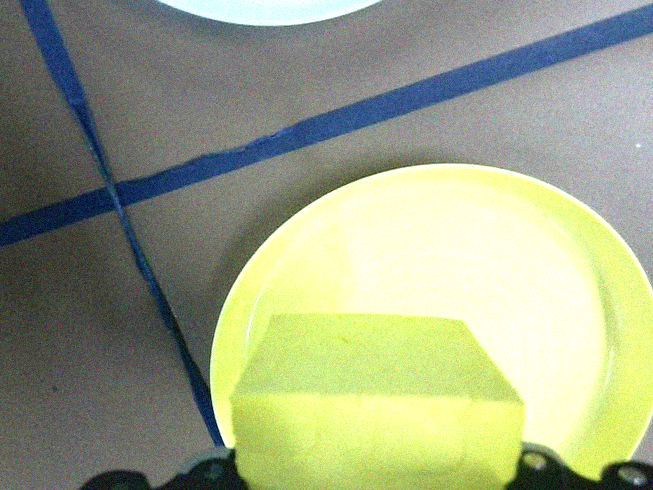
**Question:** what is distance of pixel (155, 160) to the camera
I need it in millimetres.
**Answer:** 195 mm

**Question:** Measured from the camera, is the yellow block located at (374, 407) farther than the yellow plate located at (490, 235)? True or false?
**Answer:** false

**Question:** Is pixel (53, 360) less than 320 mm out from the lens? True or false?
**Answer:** true

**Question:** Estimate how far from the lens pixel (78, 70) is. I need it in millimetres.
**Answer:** 186 mm

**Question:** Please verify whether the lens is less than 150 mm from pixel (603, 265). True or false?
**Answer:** false

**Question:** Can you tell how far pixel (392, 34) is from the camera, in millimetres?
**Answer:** 181 mm

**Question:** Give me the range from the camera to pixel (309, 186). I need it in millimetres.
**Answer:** 198 mm

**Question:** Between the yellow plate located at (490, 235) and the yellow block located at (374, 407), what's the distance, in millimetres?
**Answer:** 123 mm

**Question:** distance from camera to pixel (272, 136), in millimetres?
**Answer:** 192 mm

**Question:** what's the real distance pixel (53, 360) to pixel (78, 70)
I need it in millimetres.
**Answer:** 132 mm

